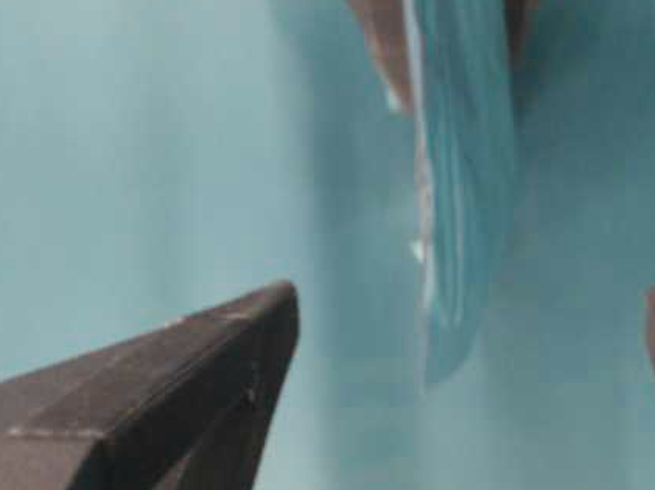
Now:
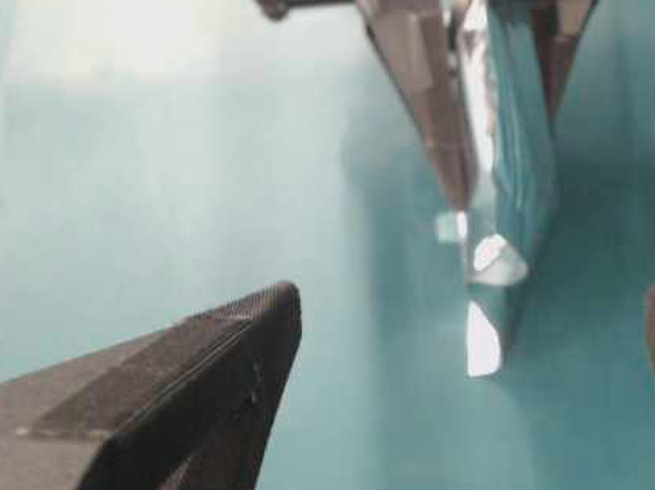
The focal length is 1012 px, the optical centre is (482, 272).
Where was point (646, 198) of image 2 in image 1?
[634, 67]
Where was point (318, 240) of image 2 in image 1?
[250, 111]
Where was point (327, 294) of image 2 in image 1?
[264, 178]
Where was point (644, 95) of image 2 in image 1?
out of view
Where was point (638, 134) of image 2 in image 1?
out of view
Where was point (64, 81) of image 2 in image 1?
out of view
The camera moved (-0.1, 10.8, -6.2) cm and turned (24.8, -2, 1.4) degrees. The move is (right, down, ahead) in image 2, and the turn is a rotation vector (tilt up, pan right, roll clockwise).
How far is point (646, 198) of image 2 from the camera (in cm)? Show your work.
Match in image 1: (634, 67)
Lens distortion: small
Corrected for the turn = (634, 67) rotated by (-24.8, 2, -1.4) degrees = (672, 508)
Disparity in y = 508 − 198 = 310 px
Pixels from centre = 508 − 272 = 236 px
Depth = (focal length × move down − pixels from centre × move ahead) / disparity = (1012 × 10.8 − 236 × (-6.2)) / 310 = (10929.6 − (-1463.2)) / 310 = 12392.8 / 310 = 40.0 cm
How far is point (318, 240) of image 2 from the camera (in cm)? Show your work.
Match in image 1: (250, 111)
Lens distortion: small
Corrected for the turn = (250, 111) rotated by (-24.8, 2, -1.4) degrees = (283, 563)
Disparity in y = 563 − 240 = 323 px
Pixels from centre = 563 − 272 = 291 px
Depth = (focal length × move down − pixels from centre × move ahead) / disparity = (1012 × 10.8 − 291 × (-6.2)) / 323 = (10929.6 − (-1804.2)) / 323 = 12733.8 / 323 = 39.4 cm
